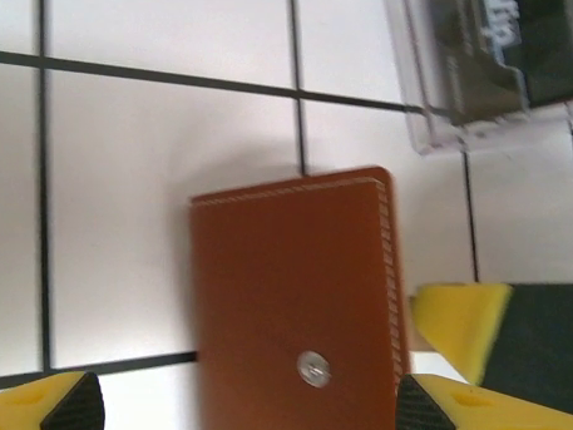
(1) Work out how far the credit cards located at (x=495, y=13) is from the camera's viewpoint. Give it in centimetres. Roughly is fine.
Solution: Approx. 23 cm
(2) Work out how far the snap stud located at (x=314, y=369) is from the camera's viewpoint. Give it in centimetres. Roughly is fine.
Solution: Approx. 14 cm
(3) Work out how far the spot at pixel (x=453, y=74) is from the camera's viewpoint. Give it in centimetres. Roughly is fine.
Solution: Approx. 24 cm
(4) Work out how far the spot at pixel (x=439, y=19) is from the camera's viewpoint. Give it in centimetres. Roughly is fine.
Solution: Approx. 24 cm
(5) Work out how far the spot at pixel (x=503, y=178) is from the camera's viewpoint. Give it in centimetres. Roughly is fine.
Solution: Approx. 27 cm
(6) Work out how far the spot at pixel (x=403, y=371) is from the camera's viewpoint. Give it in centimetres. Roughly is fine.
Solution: Approx. 12 cm
